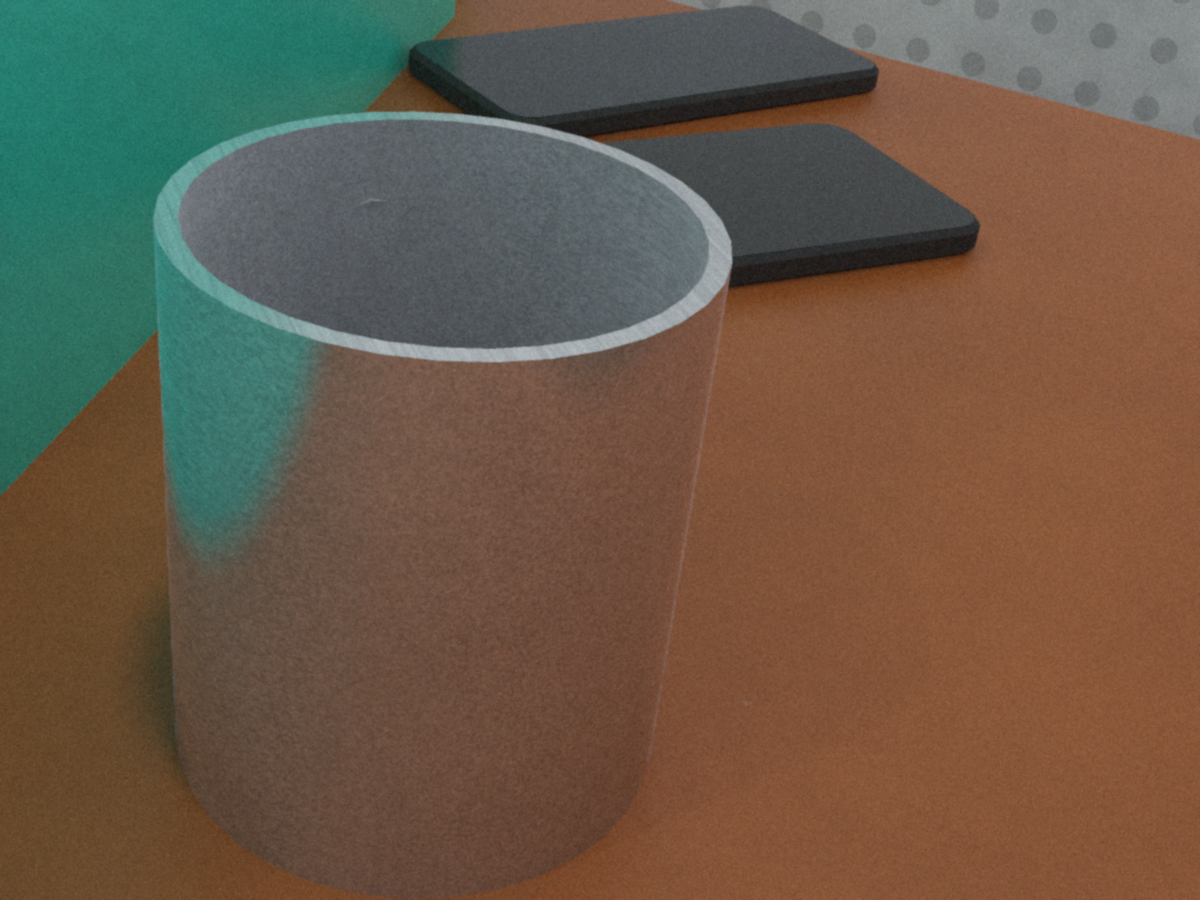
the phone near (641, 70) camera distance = 506 millimetres
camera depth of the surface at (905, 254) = 424 millimetres
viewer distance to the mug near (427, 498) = 194 millimetres
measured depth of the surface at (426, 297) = 260 millimetres
